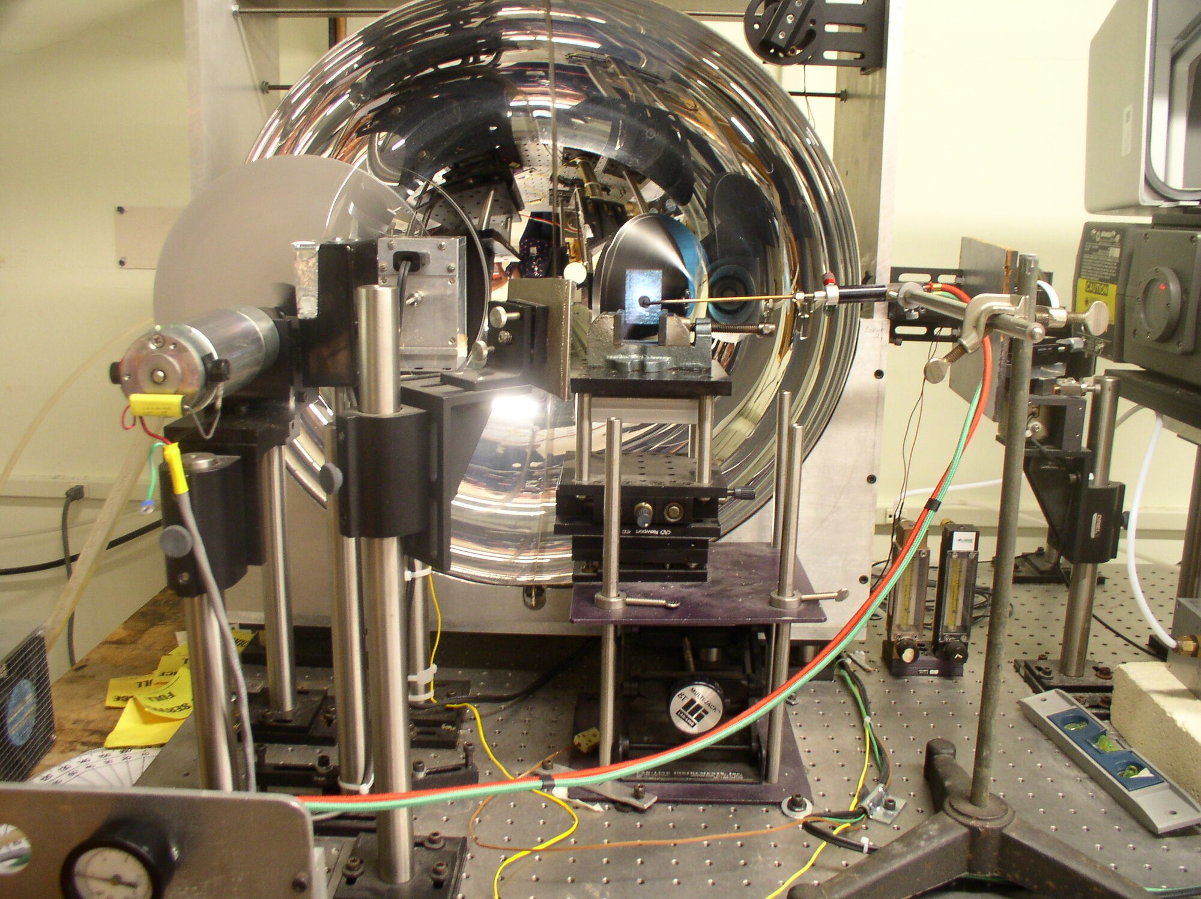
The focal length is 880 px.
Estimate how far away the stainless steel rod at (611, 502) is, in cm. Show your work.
Opposite edges: (610, 417), (610, 609)
Actual span ≈ 23.7 cm
Span in the image = 609 - 417 = 192 px
Depth = focal length × actual span / span in the image = 880 × 23.7 / 192 = 108.6 cm
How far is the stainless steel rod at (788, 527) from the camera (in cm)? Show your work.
Opposite edges: (801, 426), (781, 609)
Actual span ≈ 23.1 cm
Span in the image = √((801 - 781)² + (609 - 426)²) = 184 px
Depth = focal length × actual span / span in the image = 880 × 23.1 / 184 = 110.5 cm
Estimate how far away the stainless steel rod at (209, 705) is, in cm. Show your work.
Opposite edges: (201, 594), (219, 789)
Actual span ≈ 17.8 cm
Span in the image = √((219 - 201)² + (789 - 594)²) = 196 px
Depth = focal length × actual span / span in the image = 880 × 17.8 / 196 = 79.9 cm
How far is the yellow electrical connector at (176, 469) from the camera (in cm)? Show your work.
Opposite edges: (169, 443), (180, 494)
Actual span ≈ 4.1 cm
Span in the image = √((180 - 169)² + (494 - 443)²) = 52 px
Depth = focal length × actual span / span in the image = 880 × 4.1 / 52 = 69.4 cm
